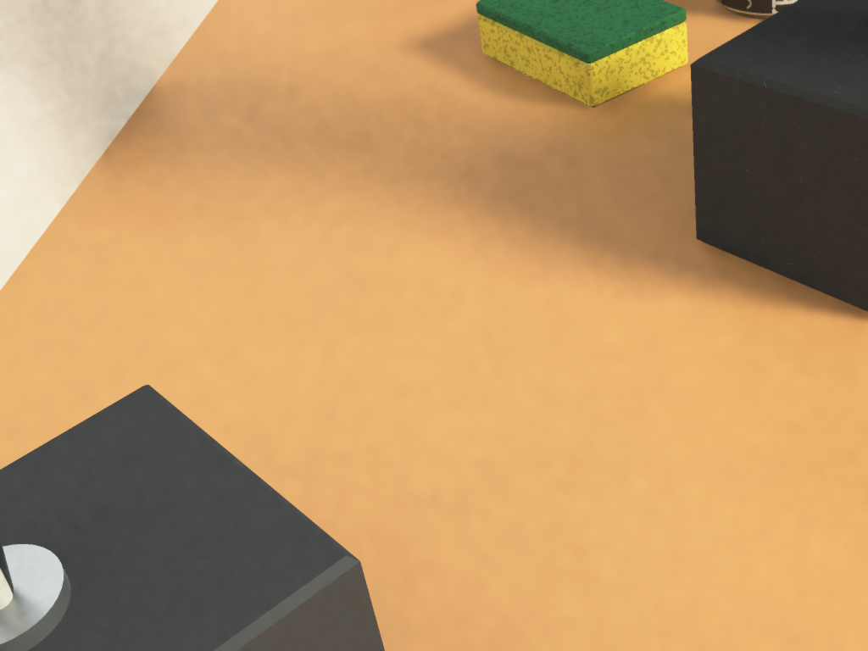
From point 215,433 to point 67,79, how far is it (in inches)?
9.19

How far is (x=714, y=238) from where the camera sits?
1.512ft

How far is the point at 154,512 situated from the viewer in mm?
294

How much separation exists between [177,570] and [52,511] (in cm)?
4.2

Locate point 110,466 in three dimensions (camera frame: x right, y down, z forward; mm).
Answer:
(-80, 35, 310)

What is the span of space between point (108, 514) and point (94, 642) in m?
0.039

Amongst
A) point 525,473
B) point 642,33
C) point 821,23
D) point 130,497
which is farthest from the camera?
point 642,33

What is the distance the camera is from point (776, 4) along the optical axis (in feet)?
1.977

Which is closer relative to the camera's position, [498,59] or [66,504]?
[66,504]

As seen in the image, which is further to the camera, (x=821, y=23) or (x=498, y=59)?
(x=498, y=59)

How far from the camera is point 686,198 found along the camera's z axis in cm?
49.5

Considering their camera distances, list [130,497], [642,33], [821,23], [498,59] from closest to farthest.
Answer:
1. [130,497]
2. [821,23]
3. [642,33]
4. [498,59]

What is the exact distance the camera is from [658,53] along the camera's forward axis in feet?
1.875

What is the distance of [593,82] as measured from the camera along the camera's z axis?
21.98 inches

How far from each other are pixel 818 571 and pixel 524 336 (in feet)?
0.459

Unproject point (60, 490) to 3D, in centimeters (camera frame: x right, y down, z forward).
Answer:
(-9.1, 4.0, 30.6)

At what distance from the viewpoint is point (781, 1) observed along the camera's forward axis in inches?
23.66

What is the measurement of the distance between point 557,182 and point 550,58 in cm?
8.5

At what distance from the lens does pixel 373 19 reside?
68.8cm

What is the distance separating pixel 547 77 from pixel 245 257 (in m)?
0.174

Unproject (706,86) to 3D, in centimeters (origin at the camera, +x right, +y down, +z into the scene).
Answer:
(9.3, -8.1, 42.6)

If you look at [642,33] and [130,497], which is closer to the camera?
[130,497]

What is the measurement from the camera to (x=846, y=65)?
1.328ft
